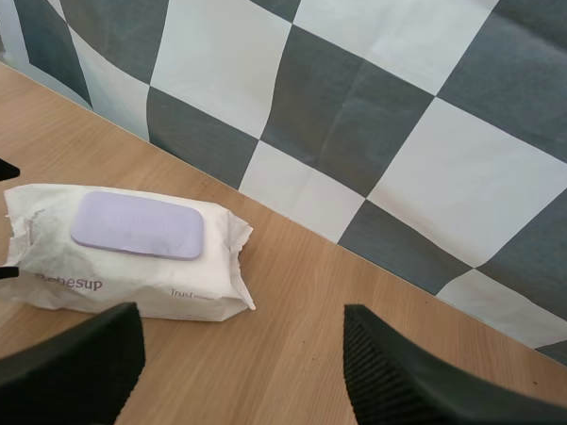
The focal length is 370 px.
How far back from the spot at (96, 364) is the pack located at (122, 272) along the optical axis? Roughly is fine.
Just about 22 cm.
How far back from the spot at (551, 101) is the spot at (216, 154) along the optical axis? Roughly is fine.
Just about 18 cm.
How far back from the spot at (177, 399) is the spot at (262, 239) along the optical axis? Roughly is fine.
Just about 15 cm.
How far back from the spot at (27, 211) is the spot at (369, 288) along the optical axis? Roughly is fine.
Just about 16 cm.
Could you work out the distance between the spot at (216, 154) and the pack located at (122, 272)? Roughly is fine.
Around 24 cm, point to point.
Give the 3D distance separating the spot at (177, 399) and the spot at (262, 239). Roughly is fine.
I get 21 cm.
Work out how far the spot at (369, 288) is from the spot at (27, 211). Roughly is fine.
They're about 38 cm apart.
